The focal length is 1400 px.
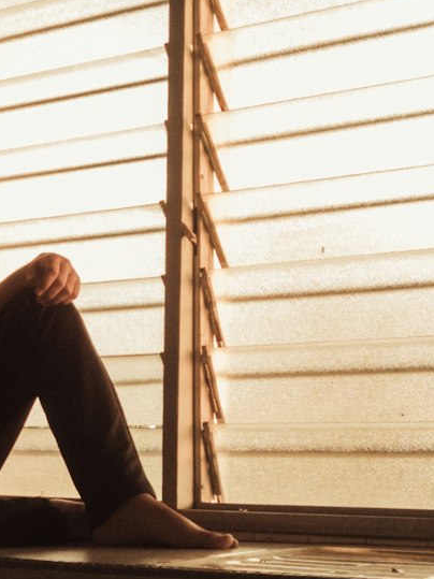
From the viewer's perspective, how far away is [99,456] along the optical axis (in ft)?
9.08

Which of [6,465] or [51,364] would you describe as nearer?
[51,364]

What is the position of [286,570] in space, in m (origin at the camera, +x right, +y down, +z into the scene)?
(0.11, 0.43, 2.14)

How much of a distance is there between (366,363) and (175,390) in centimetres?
45

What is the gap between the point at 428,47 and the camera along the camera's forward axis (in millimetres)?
2905

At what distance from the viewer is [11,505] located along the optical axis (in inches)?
108

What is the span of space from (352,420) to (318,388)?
104mm

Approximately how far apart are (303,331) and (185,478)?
1.40 feet

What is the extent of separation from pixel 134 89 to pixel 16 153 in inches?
15.2

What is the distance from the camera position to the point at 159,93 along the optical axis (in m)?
3.28

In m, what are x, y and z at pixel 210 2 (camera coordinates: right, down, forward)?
(-0.02, -0.65, 3.21)

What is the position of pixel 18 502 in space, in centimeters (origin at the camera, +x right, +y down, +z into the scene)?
(-39, 42, 276)

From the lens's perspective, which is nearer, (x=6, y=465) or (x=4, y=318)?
(x=4, y=318)

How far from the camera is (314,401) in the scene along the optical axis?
9.81 ft

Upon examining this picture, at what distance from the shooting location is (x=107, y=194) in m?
3.33

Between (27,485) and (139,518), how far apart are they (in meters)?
0.79

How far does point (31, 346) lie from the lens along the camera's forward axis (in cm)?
288

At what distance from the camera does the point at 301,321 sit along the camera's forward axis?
119 inches

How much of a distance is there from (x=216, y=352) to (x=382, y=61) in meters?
0.73

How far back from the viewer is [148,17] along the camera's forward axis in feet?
10.9
